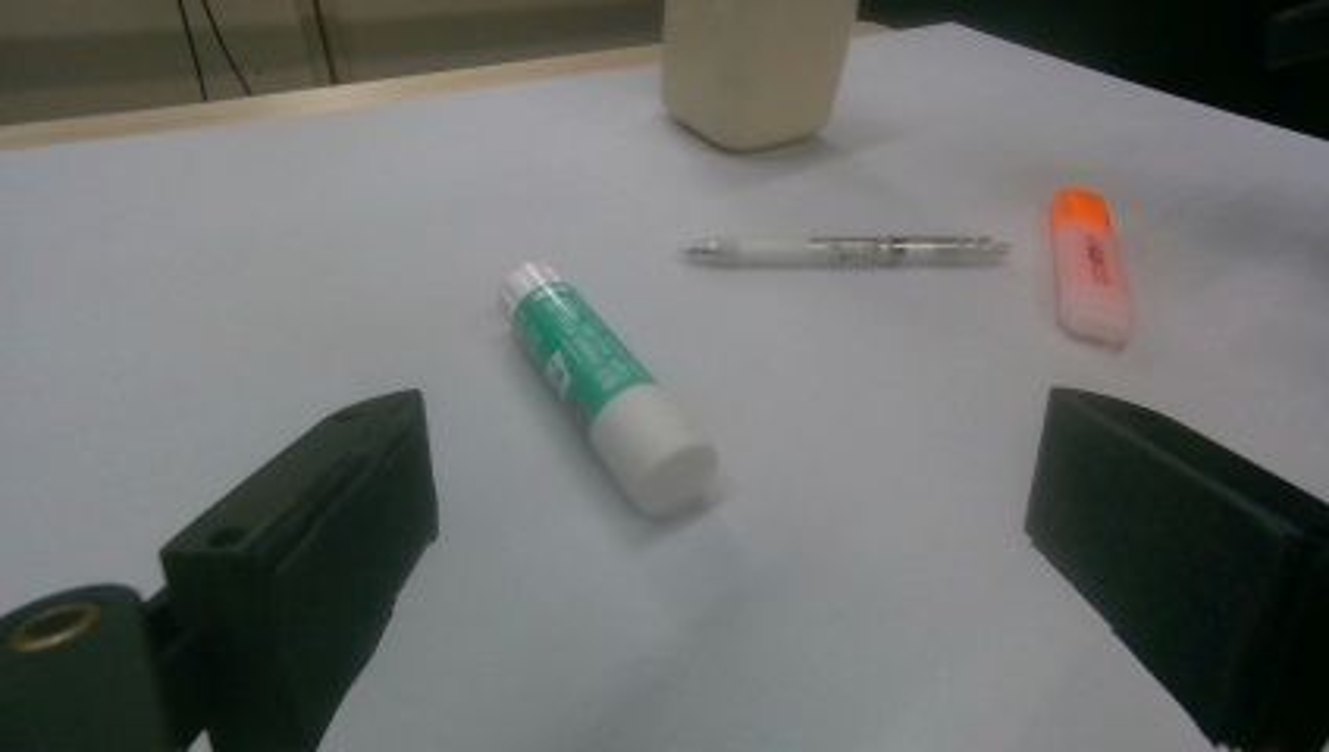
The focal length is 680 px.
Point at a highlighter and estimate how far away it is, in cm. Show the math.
Position in the image: (1092, 274)
Edges: (1057, 269), (1119, 264)
Size in the image = sqrt((1119 - 1057)**2 + (269 - 264)**2) = 62 px
Physical size ~ 2.6 cm
Distance from the camera = focal length * physical size / size in the image = 680 * 2.6 / 62 = 28.5 cm
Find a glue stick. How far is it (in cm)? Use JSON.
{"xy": [653, 446], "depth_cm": 17.4}
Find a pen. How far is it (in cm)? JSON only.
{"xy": [891, 249], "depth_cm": 29.0}
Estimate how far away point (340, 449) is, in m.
0.077
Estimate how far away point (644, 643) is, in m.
0.159
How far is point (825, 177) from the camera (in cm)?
35.7
